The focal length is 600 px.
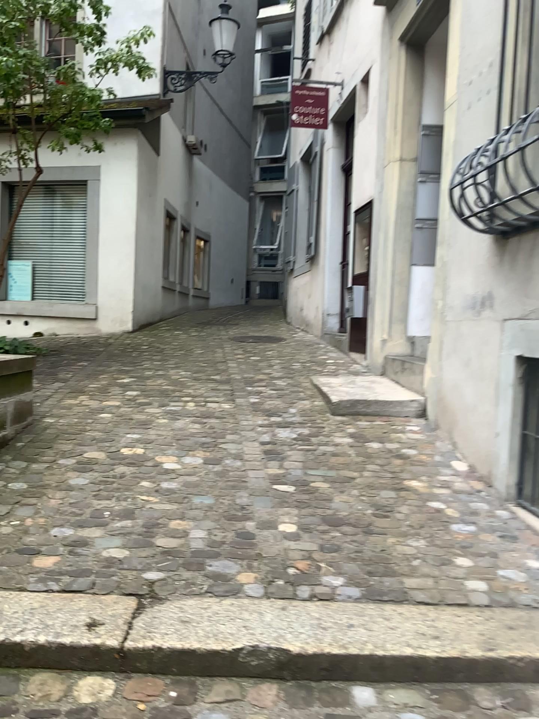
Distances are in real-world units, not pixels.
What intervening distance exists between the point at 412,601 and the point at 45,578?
1310 mm

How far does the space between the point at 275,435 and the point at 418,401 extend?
112cm

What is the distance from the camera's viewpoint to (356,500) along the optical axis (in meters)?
2.91

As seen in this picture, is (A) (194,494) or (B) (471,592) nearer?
(B) (471,592)

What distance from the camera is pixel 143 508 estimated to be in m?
2.68

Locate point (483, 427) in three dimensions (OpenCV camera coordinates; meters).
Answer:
(1.15, 0.40, 3.22)

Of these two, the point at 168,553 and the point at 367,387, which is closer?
the point at 168,553

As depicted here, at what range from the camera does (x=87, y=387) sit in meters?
4.48

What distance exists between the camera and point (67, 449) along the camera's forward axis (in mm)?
3258

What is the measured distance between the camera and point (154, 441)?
3479 millimetres

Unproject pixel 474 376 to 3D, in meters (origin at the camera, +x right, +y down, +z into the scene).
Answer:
(1.14, 0.14, 3.33)

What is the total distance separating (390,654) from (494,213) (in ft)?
6.65

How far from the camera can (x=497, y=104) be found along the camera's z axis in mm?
3207

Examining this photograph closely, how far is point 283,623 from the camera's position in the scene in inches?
76.7

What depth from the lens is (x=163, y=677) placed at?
5.83 ft

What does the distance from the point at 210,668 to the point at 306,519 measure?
3.17ft

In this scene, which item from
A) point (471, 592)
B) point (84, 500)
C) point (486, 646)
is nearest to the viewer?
point (486, 646)

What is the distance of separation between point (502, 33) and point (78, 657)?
3.49 m

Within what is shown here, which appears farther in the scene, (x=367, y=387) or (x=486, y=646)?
(x=367, y=387)

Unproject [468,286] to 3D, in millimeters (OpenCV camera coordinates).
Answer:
(1153, -375, 3447)

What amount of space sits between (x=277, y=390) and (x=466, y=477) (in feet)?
5.97

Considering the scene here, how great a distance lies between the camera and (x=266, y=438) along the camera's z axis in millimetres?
3662

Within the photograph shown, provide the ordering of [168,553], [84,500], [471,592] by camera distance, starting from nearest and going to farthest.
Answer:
[471,592]
[168,553]
[84,500]
